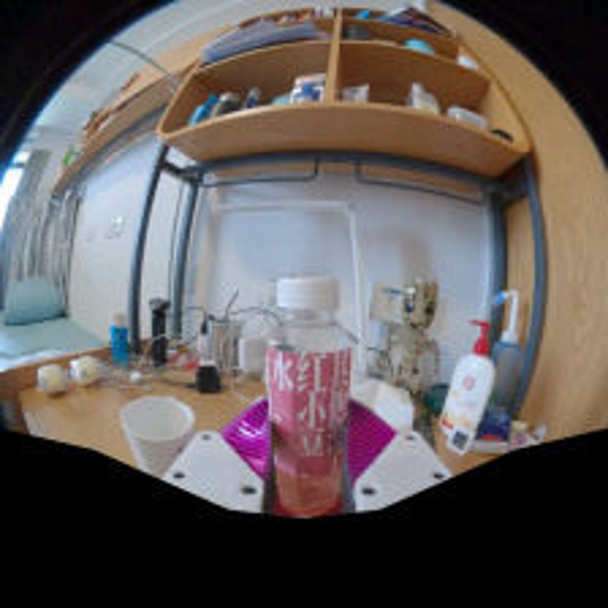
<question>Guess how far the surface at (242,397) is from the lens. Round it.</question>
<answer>Somewhere near 40 centimetres.</answer>
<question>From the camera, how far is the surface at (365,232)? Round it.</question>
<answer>Looks like 52 centimetres.</answer>
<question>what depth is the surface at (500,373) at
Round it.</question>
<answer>About 37 centimetres.</answer>
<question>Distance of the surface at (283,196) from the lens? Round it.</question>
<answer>I'd estimate 56 centimetres.</answer>
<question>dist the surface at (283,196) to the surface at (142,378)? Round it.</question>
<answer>~53 centimetres</answer>
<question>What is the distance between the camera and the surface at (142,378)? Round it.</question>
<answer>37 centimetres.</answer>
